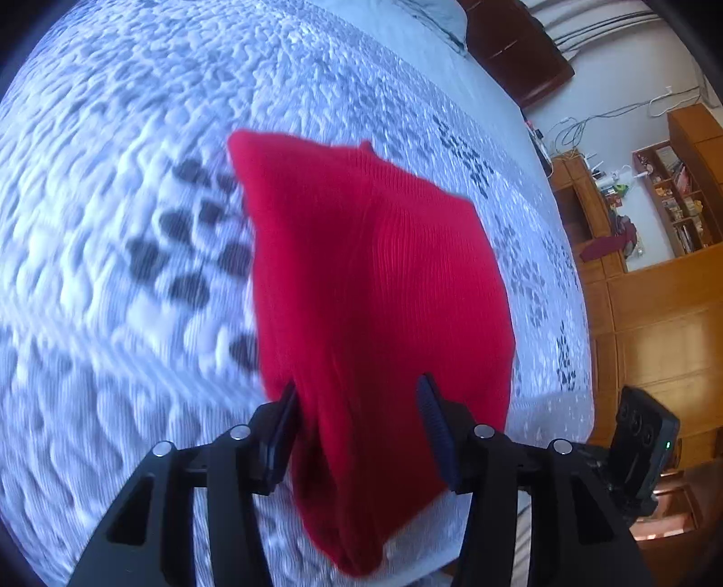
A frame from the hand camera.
Pixel (x=536, y=179) lies at roughly 71.8 centimetres from the camera.
Of pixel (x=292, y=118) and pixel (x=321, y=473), the one with the larger depth is pixel (x=292, y=118).
From where the picture was taken, pixel (x=329, y=539) is about 9.8 centimetres away.
Looking through the camera, pixel (x=341, y=473) is about 10.5 centimetres away.
Measured from the camera, pixel (x=347, y=185) is 16.2 centimetres away.
A string stretched from pixel (x=292, y=118) to pixel (x=321, y=473) would measure 24.9 centimetres.
From the viewpoint of this photo, pixel (x=355, y=358) is 13.4 centimetres away.
